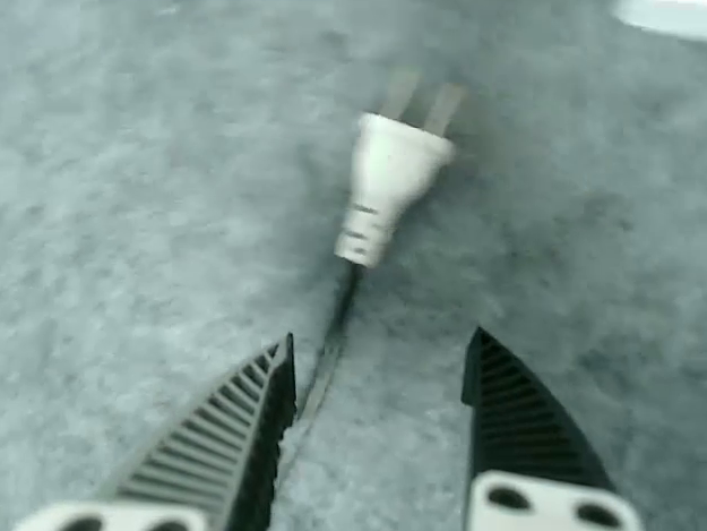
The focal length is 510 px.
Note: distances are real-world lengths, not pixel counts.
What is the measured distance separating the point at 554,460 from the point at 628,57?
0.108 m

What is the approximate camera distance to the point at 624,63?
13.4 centimetres

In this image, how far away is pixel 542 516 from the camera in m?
0.070

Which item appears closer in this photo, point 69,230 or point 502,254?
point 502,254

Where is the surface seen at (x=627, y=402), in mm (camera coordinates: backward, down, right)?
(-135, 36, 72)

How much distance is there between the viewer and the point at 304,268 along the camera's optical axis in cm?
15.1

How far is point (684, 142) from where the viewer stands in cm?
13.2

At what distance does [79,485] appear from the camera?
16.6cm

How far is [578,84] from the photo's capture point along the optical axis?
0.137 metres

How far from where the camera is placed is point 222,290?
0.511 ft

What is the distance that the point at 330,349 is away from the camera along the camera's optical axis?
14.9 centimetres

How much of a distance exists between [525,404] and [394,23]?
0.109 metres

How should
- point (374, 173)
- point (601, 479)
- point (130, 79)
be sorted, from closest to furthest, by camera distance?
point (601, 479) < point (374, 173) < point (130, 79)

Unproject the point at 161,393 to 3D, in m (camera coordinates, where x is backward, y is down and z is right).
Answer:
(-0.160, 0.040, -0.060)

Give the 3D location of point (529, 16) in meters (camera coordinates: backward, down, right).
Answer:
(-0.139, -0.067, 0.048)

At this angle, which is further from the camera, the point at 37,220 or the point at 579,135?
the point at 37,220

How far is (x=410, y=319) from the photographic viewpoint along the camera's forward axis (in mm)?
145

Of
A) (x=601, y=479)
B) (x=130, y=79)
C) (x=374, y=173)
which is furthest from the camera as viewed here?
(x=130, y=79)

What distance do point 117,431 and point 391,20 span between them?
15.1cm

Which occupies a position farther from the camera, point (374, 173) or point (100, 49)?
point (100, 49)

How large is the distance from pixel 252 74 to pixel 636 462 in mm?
152
